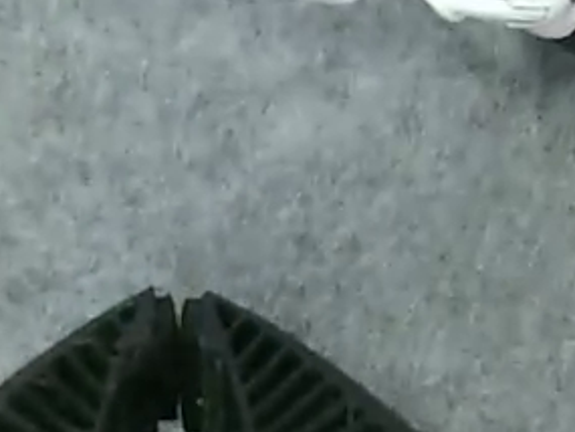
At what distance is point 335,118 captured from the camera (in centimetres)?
14.6

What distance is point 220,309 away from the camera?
0.420ft

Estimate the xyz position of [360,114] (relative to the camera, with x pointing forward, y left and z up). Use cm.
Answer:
(14.7, -1.2, 1.6)

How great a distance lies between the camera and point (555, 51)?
0.15 metres

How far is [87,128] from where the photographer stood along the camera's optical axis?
13.9cm

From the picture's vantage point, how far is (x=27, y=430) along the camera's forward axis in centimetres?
10.3

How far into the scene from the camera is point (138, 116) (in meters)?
0.14

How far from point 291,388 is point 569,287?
0.06 m

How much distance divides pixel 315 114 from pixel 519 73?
0.04 m

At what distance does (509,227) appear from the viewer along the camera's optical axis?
151 millimetres

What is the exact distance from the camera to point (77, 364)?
11.4 centimetres

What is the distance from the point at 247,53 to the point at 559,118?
5.3 cm

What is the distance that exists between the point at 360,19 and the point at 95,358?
0.07 metres

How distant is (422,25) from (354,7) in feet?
0.04

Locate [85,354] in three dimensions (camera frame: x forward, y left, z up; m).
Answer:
(0.117, 0.026, -0.018)

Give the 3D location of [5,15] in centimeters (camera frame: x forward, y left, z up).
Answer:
(13.8, 4.3, 3.1)

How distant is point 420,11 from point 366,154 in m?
0.03

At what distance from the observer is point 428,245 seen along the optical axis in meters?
0.15
